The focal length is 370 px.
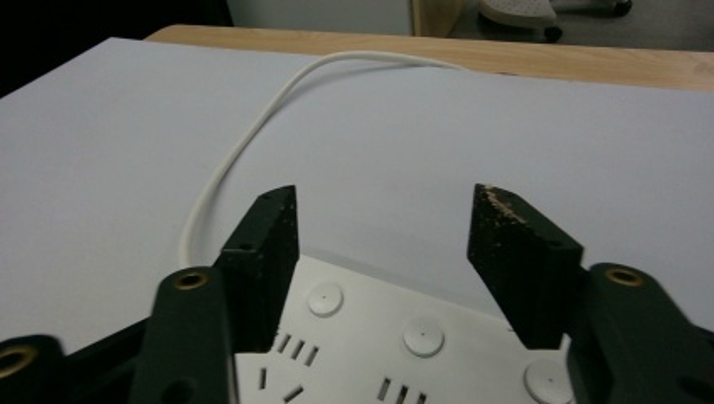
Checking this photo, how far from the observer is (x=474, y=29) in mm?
1605

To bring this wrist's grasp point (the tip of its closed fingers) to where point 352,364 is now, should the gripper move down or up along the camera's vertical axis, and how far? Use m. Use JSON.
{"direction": "down", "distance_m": 0.051}

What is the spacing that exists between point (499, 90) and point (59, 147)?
408mm

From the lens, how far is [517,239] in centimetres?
8.2

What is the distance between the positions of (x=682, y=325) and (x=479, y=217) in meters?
0.05

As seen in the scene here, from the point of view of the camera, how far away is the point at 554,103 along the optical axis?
0.859 feet

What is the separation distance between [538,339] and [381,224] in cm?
13.7

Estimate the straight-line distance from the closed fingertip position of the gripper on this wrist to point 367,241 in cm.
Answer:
9.5

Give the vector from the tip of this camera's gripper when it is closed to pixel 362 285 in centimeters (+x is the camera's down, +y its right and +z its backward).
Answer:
(2.8, -0.6, -3.9)

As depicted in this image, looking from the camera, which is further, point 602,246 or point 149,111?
point 149,111

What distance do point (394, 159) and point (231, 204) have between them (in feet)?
0.38

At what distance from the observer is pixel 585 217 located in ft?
0.63

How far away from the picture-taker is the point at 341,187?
239 mm

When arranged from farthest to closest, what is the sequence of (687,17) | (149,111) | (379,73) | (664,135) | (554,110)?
(687,17) → (149,111) → (379,73) → (554,110) → (664,135)

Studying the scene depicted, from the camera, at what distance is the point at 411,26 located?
1241mm

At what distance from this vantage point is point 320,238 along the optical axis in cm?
21.3

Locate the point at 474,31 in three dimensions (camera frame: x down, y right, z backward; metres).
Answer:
(-0.744, 0.512, -1.587)

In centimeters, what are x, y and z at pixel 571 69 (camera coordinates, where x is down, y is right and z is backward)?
(-11.4, 18.6, -31.5)

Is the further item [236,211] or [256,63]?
[256,63]

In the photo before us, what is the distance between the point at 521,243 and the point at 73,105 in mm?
521

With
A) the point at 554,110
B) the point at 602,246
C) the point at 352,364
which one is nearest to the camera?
the point at 352,364

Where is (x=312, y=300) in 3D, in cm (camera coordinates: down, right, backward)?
(4.0, -1.8, -14.9)

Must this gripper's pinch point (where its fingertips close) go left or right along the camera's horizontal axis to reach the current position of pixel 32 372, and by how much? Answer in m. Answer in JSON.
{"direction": "left", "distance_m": 0.057}

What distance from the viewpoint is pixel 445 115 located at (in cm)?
27.5

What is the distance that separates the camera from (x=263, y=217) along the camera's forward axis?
87mm

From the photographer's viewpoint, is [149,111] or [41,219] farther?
[149,111]

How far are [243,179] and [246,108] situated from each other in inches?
4.16
